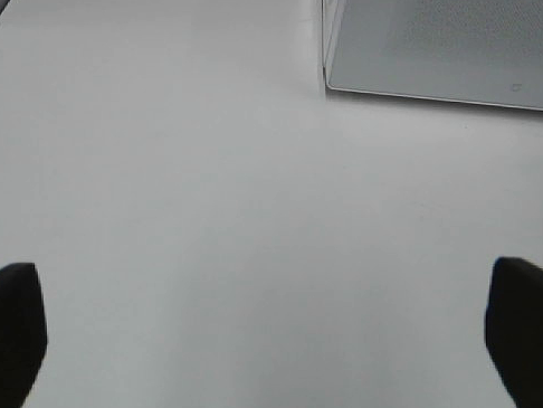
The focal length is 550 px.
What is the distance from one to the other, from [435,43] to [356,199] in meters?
0.15

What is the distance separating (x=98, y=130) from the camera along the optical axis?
0.48m

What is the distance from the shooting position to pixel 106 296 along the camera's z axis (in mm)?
389

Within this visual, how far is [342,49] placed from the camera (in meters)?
0.47

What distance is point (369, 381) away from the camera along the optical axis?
1.201 ft

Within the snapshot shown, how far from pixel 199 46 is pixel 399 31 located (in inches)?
8.39

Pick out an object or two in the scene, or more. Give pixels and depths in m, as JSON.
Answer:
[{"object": "microwave", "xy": [478, 20], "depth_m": 0.445}, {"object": "white counter", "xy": [172, 195], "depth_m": 0.445}]

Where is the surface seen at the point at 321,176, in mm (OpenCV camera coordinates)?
(42, -24, 468)

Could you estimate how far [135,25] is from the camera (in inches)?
22.79

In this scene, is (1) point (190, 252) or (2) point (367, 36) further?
(2) point (367, 36)

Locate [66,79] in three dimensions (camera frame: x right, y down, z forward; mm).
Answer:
(-195, -118, 520)

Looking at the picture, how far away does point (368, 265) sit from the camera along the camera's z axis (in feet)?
1.37

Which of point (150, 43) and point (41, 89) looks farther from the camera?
point (150, 43)

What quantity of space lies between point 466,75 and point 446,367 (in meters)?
0.26

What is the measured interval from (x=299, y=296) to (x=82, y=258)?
6.27 inches

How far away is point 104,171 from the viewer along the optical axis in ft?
1.49

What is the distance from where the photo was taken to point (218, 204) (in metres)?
0.44

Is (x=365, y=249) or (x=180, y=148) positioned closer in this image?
(x=365, y=249)
